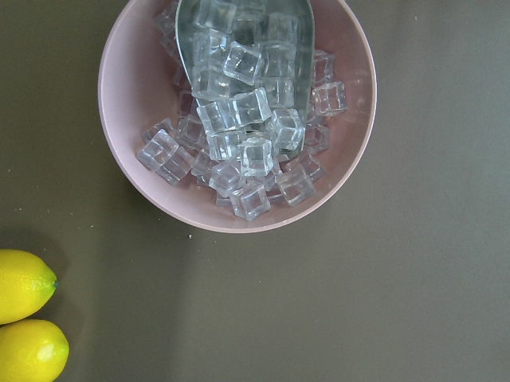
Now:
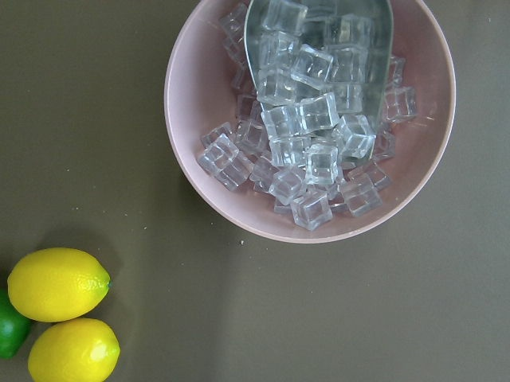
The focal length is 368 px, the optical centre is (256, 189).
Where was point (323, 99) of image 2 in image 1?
[253, 94]
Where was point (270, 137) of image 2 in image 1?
[207, 131]
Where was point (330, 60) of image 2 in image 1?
[258, 56]
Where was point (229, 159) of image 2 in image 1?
[168, 154]
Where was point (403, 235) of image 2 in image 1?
[343, 223]
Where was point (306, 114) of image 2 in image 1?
[239, 108]
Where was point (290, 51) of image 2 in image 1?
[222, 48]
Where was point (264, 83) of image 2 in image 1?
[199, 79]
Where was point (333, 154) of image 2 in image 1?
[266, 147]
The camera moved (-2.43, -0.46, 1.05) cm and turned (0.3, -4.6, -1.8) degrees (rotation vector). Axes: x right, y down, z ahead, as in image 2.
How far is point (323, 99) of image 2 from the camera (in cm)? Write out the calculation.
Same point in image 1: (253, 94)
Lens distortion: small
Without the rotation = (253, 94) rotated by (-0.3, 4.6, 1.8) degrees = (286, 96)
Parallax in x = 286 - 323 = -37 px
Pixels from centre = 286 - 256 = 30 px
Depth = (focal length * move right - pixels from centre * move ahead) / parallax = (368 * (-2.43) - 30 * 1.05) / (-37) = (-894.24 - 31.5) / (-37) = -925.74 / (-37) = 25.0 cm
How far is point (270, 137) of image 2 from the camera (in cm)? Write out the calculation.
Same point in image 1: (207, 131)
Lens distortion: small
Without the rotation = (207, 131) rotated by (-0.3, 4.6, 1.8) degrees = (239, 132)
Parallax in x = 239 - 270 = -31 px
Pixels from centre = 239 - 256 = -17 px
Depth = (focal length * move right - pixels from centre * move ahead) / parallax = (368 * (-2.43) - (-17) * 1.05) / (-31) = (-894.24 - (-17.85)) / (-31) = -876.39 / (-31) = 28.3 cm
